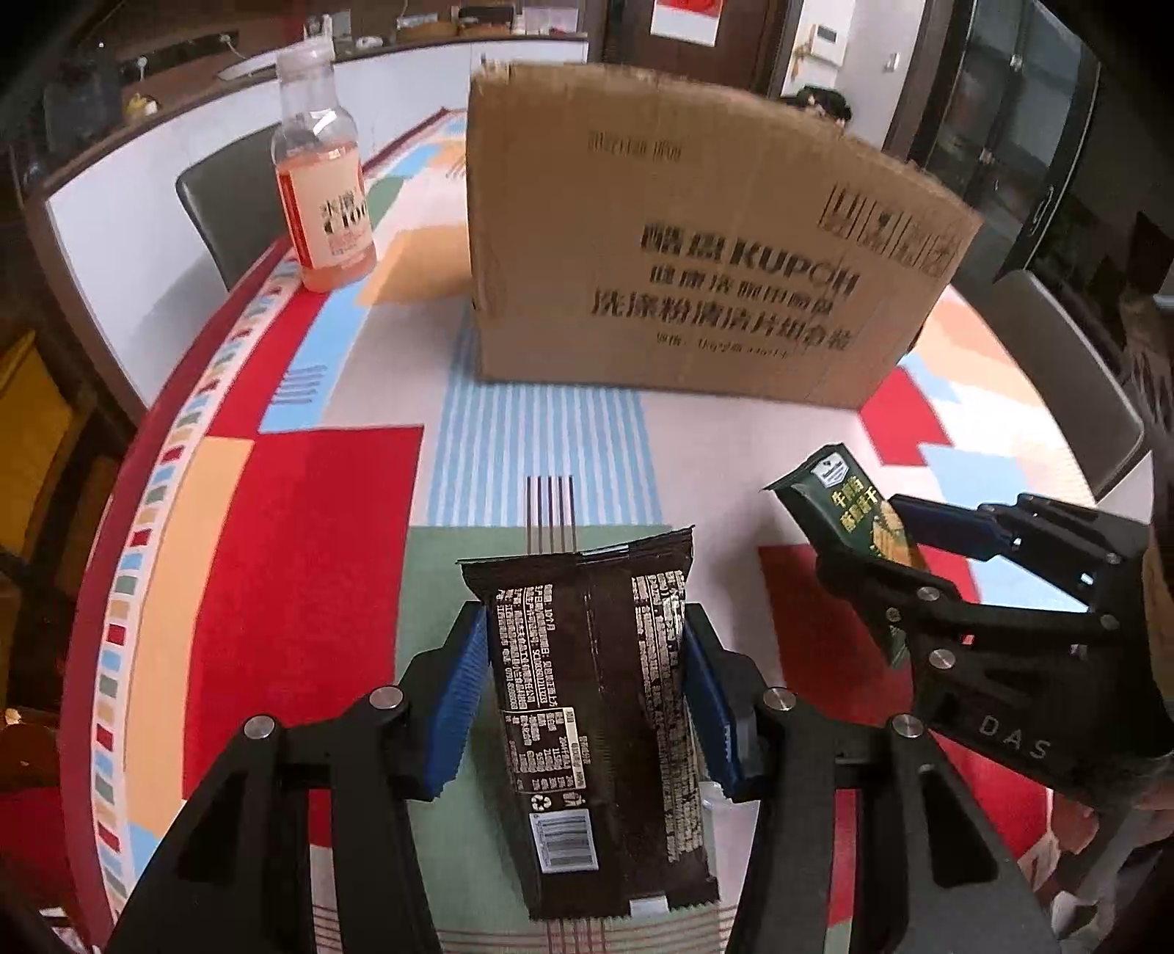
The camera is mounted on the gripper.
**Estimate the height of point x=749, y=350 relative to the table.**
Its height is 3.7 cm.

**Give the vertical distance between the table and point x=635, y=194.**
Its height is 10.8 cm.

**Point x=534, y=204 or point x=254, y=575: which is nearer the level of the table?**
It's point x=254, y=575.

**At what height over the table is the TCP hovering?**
I'd estimate 3.4 cm.

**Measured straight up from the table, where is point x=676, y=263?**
It's 7.9 cm up.

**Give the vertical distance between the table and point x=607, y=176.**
Its height is 11.4 cm.

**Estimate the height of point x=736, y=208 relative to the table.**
Its height is 10.9 cm.

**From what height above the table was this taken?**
The camera is at 16.3 cm.

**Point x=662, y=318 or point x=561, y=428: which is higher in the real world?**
It's point x=662, y=318.

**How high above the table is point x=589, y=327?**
Its height is 4.1 cm.

